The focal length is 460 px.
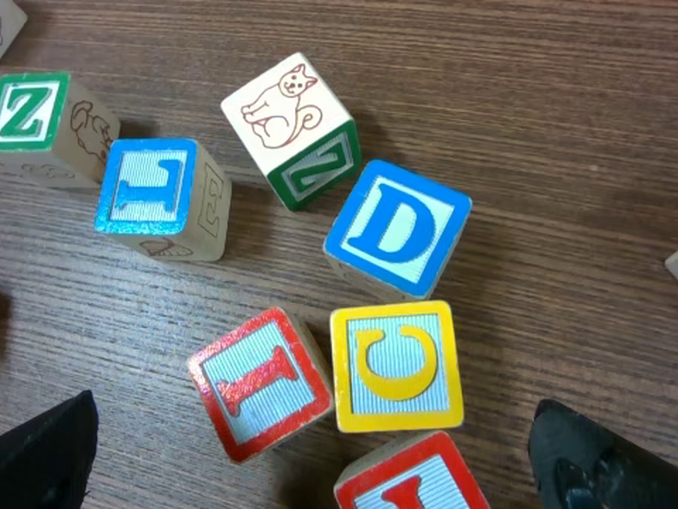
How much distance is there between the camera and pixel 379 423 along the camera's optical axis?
0.11m

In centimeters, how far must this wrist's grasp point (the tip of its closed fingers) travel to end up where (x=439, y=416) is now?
3.1

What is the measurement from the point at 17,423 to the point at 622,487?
17.4 centimetres

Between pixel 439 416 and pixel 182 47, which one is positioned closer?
pixel 439 416

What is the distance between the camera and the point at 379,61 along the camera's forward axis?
0.553 ft

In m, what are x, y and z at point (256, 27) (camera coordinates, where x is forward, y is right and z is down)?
(0.180, -0.033, -0.091)

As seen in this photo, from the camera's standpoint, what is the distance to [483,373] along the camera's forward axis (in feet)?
0.45

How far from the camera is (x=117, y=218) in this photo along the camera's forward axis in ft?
0.43

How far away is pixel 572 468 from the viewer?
83 millimetres

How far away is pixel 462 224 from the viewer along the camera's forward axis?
117mm

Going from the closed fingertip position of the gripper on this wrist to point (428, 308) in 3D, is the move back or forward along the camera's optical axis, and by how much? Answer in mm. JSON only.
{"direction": "forward", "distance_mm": 18}

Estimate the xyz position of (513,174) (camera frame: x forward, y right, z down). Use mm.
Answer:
(151, 56, -26)

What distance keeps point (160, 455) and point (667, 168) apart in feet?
0.59

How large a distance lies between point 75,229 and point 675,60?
0.22 metres

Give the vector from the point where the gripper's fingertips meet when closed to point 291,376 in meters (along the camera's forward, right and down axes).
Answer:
(0.018, -0.006, -0.005)

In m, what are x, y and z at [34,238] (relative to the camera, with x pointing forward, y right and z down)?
(0.168, -0.117, -0.006)

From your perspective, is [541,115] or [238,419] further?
[541,115]

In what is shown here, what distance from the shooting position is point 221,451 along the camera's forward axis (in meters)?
0.14

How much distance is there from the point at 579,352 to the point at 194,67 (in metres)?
0.17

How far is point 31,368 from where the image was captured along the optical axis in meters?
0.15

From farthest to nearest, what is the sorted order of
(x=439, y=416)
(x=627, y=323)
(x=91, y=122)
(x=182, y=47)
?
(x=182, y=47) > (x=91, y=122) > (x=627, y=323) > (x=439, y=416)

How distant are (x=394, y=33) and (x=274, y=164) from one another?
3.20 inches

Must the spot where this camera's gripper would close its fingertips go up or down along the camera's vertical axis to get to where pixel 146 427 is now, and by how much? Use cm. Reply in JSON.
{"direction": "down", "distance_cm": 2.1}

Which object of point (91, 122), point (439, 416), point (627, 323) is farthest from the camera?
point (91, 122)

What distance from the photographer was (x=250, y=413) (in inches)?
4.39

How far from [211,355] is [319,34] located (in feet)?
0.42
